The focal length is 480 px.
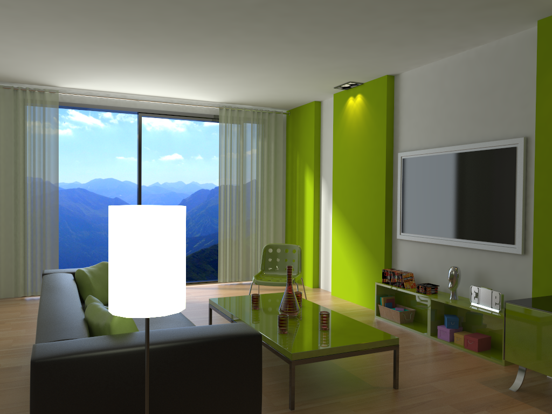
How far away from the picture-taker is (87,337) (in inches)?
86.8

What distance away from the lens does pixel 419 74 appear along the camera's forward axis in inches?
194

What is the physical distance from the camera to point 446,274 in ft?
15.1

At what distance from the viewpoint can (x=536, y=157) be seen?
11.9ft

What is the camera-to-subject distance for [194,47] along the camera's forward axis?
14.3ft

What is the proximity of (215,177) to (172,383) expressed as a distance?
11033 mm

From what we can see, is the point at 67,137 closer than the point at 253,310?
No

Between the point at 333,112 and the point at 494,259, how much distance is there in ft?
9.63

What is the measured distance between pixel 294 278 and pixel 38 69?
3552mm

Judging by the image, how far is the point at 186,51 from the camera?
4.47 metres

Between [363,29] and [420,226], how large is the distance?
6.78 feet

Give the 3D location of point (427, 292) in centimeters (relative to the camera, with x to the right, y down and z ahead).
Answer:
(142, 81, 449)

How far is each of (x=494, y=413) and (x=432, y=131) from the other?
2758 millimetres

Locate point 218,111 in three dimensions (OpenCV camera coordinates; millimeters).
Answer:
(-853, -1408, 7033)

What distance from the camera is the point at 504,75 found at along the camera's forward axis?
400 centimetres

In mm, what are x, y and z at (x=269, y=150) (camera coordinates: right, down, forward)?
(-103, -866, 7276)

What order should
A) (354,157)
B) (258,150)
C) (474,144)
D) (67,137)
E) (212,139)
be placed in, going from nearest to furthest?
(474,144) → (354,157) → (258,150) → (67,137) → (212,139)

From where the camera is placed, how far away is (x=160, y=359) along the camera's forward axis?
211 centimetres

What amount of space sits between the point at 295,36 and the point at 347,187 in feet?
7.80

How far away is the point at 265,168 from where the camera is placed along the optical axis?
724cm

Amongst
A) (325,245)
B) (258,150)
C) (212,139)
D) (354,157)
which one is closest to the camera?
(354,157)

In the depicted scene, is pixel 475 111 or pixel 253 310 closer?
pixel 253 310

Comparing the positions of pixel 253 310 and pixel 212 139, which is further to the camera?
pixel 212 139
